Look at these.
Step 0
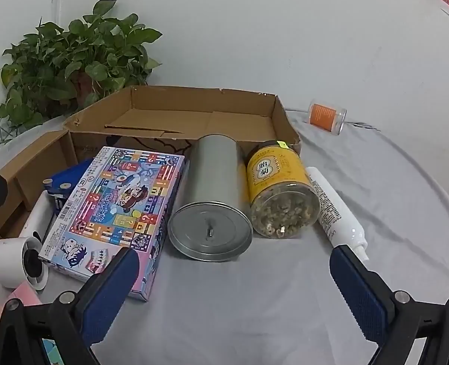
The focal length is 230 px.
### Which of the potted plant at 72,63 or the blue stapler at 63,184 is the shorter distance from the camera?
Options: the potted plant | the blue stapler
the blue stapler

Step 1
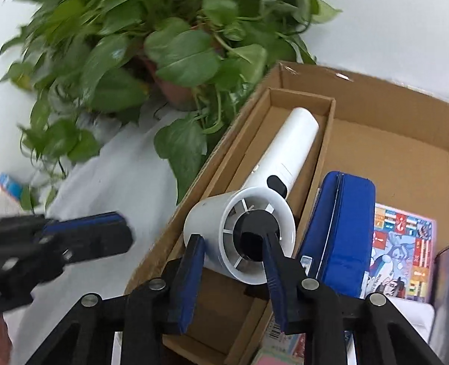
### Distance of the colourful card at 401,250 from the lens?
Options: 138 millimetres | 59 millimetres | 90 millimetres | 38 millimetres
138 millimetres

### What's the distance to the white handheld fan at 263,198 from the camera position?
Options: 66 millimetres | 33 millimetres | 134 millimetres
134 millimetres

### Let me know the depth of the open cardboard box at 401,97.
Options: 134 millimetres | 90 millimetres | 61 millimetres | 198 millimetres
198 millimetres

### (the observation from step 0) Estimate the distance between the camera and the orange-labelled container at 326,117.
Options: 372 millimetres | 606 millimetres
606 millimetres

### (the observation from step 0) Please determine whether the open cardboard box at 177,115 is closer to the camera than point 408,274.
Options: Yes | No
No

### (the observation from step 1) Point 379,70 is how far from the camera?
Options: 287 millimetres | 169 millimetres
287 millimetres

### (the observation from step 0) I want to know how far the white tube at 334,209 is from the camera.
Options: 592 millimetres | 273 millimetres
273 millimetres

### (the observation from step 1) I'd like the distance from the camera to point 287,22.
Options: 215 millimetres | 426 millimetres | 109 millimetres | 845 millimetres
215 millimetres

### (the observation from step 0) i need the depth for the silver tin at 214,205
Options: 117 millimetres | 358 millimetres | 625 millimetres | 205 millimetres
205 millimetres

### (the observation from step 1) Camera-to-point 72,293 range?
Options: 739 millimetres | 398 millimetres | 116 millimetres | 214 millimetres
214 millimetres

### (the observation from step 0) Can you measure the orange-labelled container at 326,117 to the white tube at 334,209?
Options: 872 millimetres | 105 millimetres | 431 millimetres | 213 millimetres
431 millimetres

